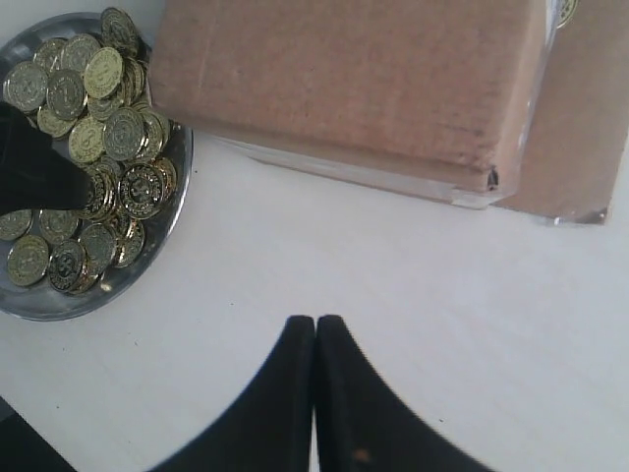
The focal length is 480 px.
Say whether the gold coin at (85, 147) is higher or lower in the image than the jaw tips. higher
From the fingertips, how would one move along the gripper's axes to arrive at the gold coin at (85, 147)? 0.15 m to the left, then 0.00 m up, then 0.22 m forward
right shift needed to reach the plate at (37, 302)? no
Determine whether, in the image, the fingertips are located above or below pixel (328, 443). above
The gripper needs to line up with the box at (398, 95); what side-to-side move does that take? 0.03 m to the right
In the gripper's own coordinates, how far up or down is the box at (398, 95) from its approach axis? 0.05 m up
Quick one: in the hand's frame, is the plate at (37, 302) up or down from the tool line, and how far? 0.09 m down
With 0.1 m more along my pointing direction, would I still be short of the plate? yes
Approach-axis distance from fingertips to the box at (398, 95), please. roughly 0.06 m
